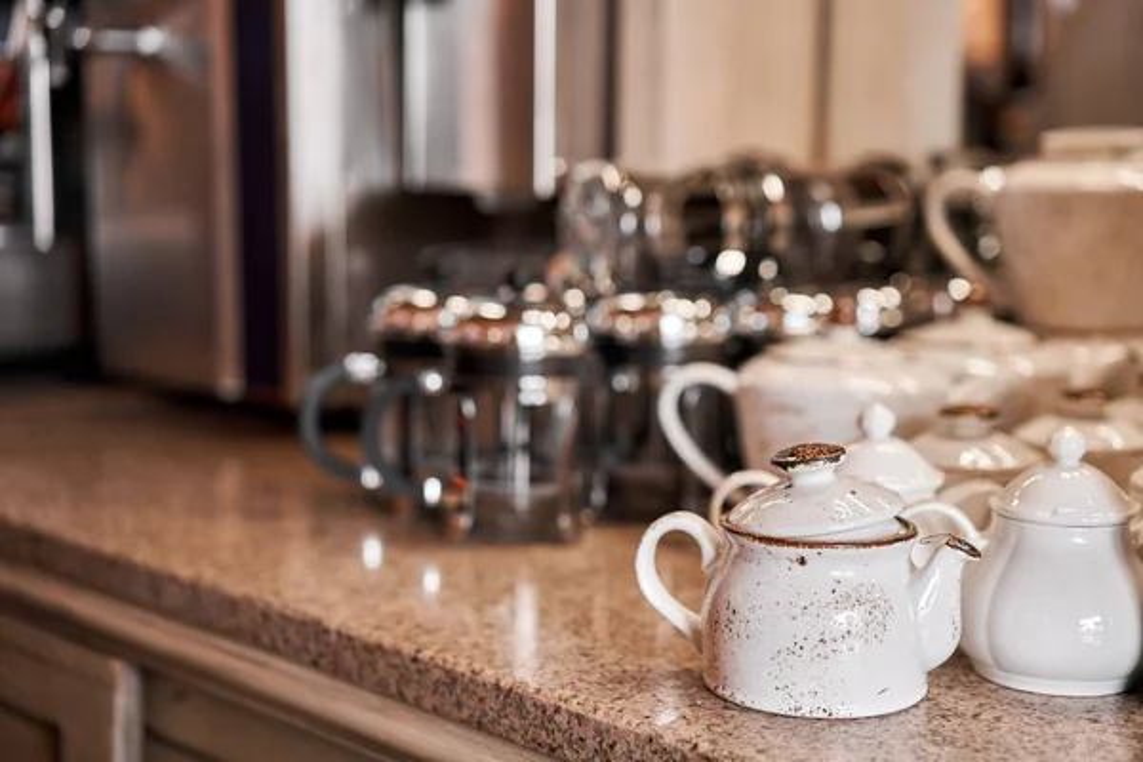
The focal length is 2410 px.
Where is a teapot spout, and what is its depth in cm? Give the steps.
Location: (940, 599)
Endpoints: (930, 669), (949, 536)
Size in pixels = sqrt((949 - 930)**2 + (669 - 536)**2) = 134 px
True size ~ 6.5 cm
Depth = focal length * true size / size in pixels = 2410 * 6.5 / 134 = 116.9 cm
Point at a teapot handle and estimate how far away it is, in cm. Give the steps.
Location: (652, 572)
Endpoints: (677, 511), (679, 631)
Size in pixels = sqrt((679 - 677)**2 + (631 - 511)**2) = 120 px
True size ~ 6.0 cm
Depth = focal length * true size / size in pixels = 2410 * 6.0 / 120 = 120.5 cm
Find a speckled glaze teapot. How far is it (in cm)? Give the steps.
Location: (814, 593)
Endpoints: (639, 555), (959, 627)
Size in pixels = sqrt((959 - 639)**2 + (627 - 555)**2) = 328 px
True size ~ 15.6 cm
Depth = focal length * true size / size in pixels = 2410 * 15.6 / 328 = 114.6 cm
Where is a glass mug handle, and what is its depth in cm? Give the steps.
Location: (317, 401)
Endpoints: (324, 467), (347, 355)
Size in pixels = sqrt((347 - 324)**2 + (467 - 355)**2) = 114 px
True size ~ 7.6 cm
Depth = focal length * true size / size in pixels = 2410 * 7.6 / 114 = 160.7 cm
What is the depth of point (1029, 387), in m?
1.43
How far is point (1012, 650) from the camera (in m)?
1.18
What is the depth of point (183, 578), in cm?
142.2
